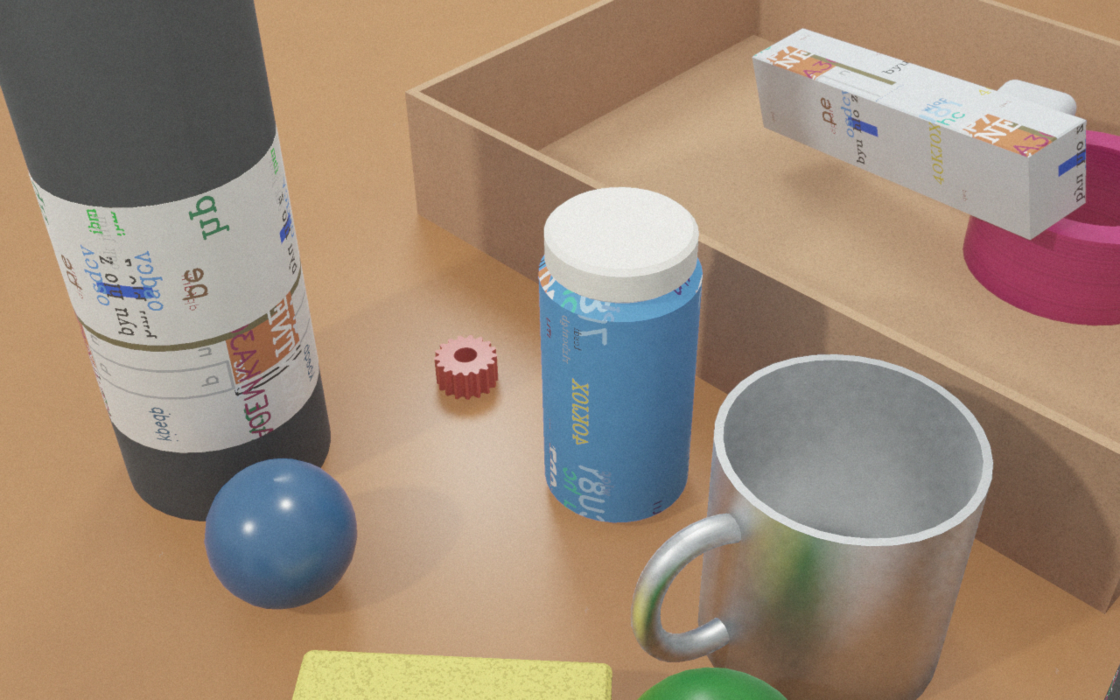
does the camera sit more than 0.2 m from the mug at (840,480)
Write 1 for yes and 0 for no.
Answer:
1
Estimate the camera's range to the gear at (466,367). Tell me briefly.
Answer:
Approximately 0.576 m.
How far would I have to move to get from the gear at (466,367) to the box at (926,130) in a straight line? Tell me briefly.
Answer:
Close to 0.244 m.
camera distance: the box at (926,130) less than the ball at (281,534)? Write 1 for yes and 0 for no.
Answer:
0
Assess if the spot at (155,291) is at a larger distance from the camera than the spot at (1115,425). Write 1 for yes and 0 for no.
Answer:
0
